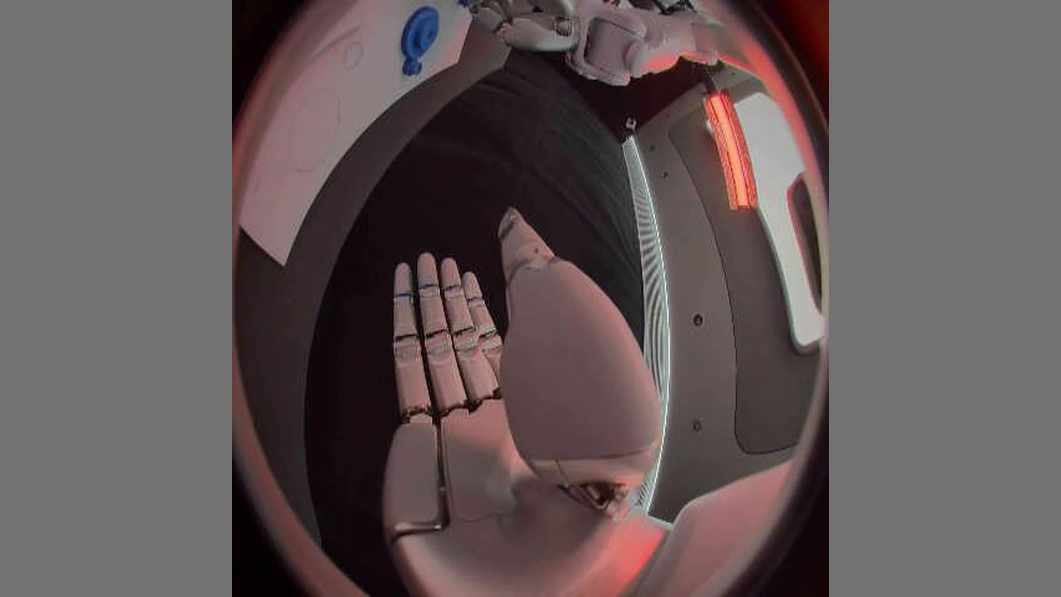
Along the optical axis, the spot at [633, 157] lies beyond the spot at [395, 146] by 1.50 metres.
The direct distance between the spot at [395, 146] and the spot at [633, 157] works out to 2.61 metres.
